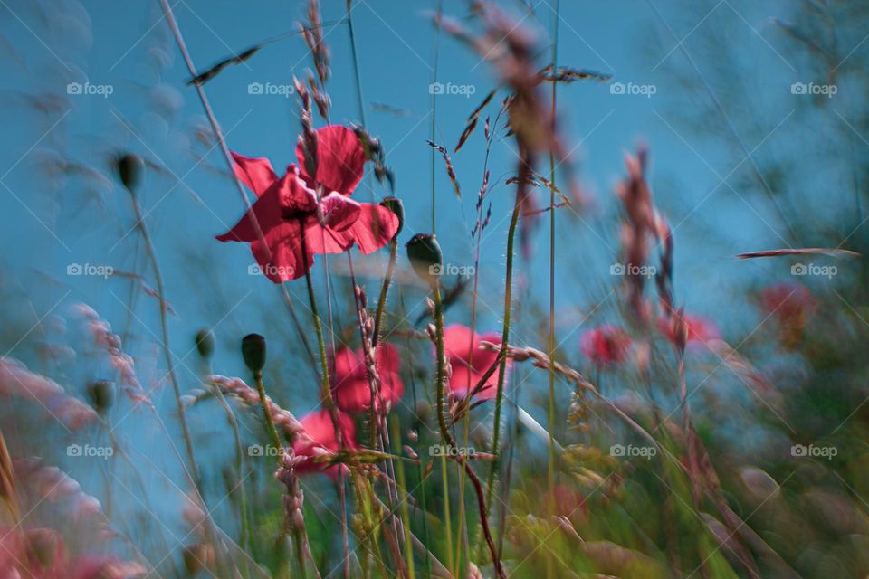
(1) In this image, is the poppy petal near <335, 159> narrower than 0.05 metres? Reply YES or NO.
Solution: YES.
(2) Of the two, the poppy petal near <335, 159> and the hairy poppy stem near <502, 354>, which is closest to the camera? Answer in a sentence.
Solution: The closer one is the hairy poppy stem.
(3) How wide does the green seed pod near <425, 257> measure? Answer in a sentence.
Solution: My estimate is 0.011 metres.
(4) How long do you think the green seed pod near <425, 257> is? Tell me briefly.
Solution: Around 0.019 metres long.
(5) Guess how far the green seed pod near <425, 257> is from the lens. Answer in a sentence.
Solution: That's 0.364 metres.
